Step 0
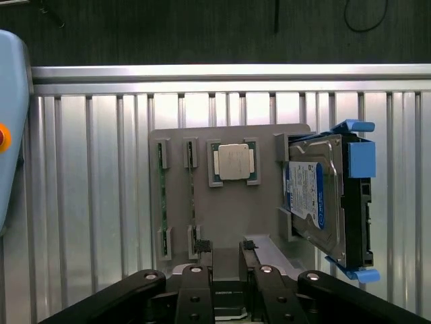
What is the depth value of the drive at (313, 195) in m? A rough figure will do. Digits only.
0.25
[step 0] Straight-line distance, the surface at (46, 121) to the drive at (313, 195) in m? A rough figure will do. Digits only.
0.33
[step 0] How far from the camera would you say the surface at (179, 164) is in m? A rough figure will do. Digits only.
0.34
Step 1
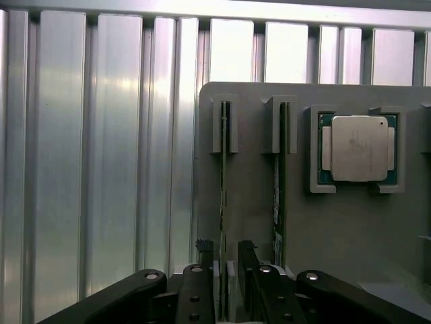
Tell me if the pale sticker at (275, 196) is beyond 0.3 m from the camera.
No
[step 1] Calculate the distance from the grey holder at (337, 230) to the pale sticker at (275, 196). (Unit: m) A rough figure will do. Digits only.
0.05
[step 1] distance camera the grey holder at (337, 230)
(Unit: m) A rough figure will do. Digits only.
0.19
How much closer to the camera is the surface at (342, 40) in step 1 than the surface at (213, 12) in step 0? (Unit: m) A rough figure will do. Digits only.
1.00
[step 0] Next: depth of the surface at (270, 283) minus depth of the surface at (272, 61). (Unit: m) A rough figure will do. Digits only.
-1.11
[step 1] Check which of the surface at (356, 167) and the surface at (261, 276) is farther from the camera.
surface at (356, 167)
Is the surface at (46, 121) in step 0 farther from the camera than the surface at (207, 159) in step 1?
Yes
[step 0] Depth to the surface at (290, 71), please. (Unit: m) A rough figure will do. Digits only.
0.35
